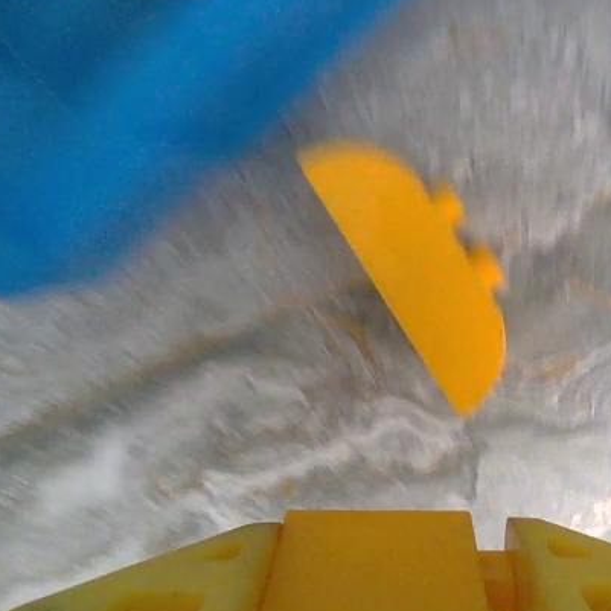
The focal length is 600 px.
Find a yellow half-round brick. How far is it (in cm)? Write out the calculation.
Position in the image: (413, 268)
Opposite edges: (376, 289), (460, 236)
Apparent size = √((460 − 376)² + (289 − 236)²) = 99 px
Physical size ≈ 2.0 cm
Distance = focal length × physical size ÷ apparent size = 600 × 2.0 ÷ 99 = 12.1 cm
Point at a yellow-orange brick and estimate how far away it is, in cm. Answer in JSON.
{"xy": [375, 604], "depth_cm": 7.5}
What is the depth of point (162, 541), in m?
0.177
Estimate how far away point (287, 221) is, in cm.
15.6
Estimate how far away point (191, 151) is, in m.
0.114
